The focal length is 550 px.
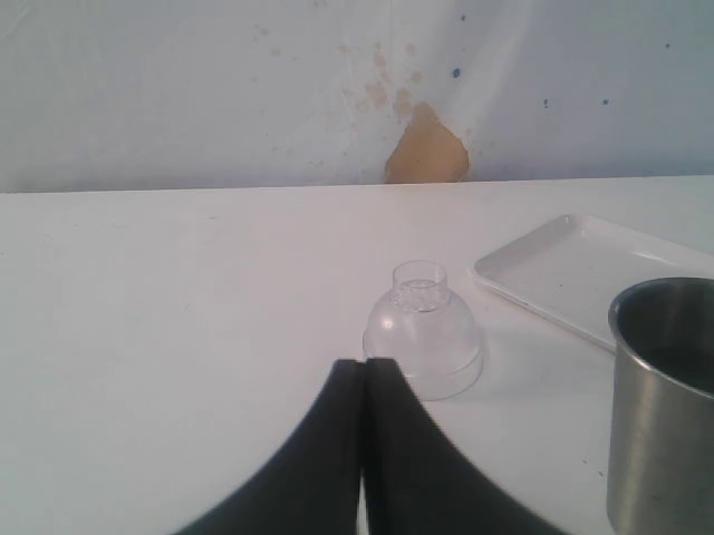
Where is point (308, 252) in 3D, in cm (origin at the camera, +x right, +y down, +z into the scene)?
(-5.0, 1.0, 58.9)

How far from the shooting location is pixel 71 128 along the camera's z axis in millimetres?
767

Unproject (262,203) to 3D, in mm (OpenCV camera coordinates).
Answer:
(-121, -52, 721)

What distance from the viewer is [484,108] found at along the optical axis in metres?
0.717

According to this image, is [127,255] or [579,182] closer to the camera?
[127,255]

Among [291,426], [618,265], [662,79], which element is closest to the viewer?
[291,426]

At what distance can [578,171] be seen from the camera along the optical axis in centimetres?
75.2

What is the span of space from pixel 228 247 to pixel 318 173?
21.8 centimetres

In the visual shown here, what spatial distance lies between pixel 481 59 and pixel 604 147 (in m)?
0.207

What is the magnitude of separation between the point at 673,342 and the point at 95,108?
0.733m

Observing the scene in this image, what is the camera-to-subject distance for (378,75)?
0.704 metres

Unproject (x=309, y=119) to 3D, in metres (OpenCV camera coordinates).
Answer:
(-0.061, -0.166, 0.741)

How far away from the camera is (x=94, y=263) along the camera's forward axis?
59.4 cm

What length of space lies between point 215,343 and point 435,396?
0.615ft

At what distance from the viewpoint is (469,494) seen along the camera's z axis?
6.9 centimetres

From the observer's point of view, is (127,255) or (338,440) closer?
(338,440)

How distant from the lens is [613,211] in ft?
2.055

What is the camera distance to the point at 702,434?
0.695 feet

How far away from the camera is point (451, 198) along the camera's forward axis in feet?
2.271

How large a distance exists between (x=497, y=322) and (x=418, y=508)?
40.9cm

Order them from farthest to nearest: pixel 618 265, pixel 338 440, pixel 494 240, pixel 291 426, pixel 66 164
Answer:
1. pixel 66 164
2. pixel 494 240
3. pixel 618 265
4. pixel 291 426
5. pixel 338 440

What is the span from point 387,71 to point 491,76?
131 mm

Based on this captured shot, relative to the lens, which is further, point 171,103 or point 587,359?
point 171,103
